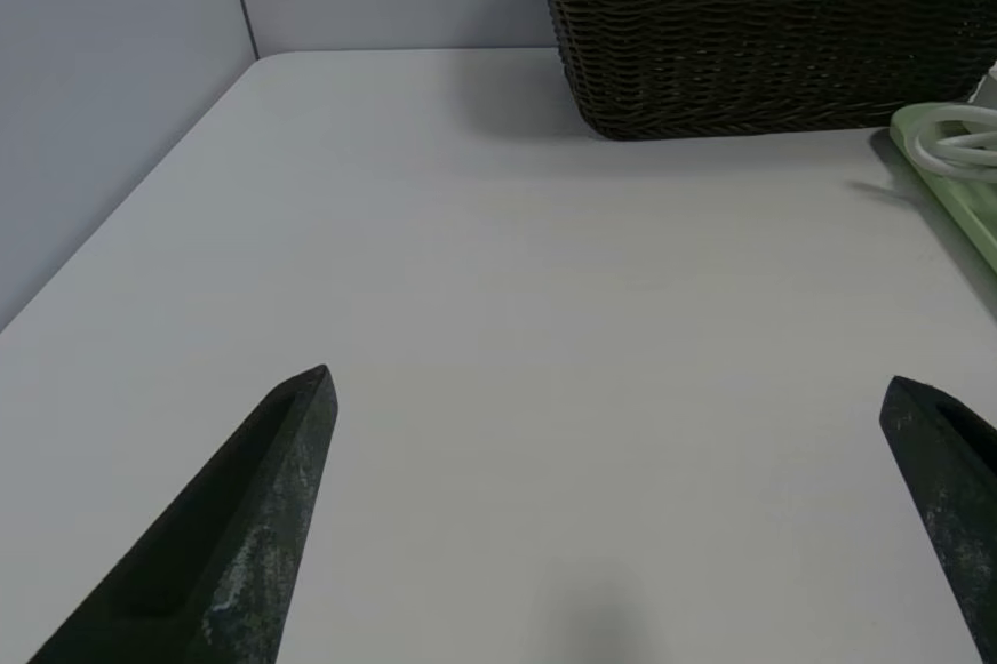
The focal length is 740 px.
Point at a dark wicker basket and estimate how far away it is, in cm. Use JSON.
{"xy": [685, 66], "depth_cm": 39.4}
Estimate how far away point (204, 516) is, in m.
0.086
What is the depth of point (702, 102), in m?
0.414
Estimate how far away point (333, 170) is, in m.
0.415
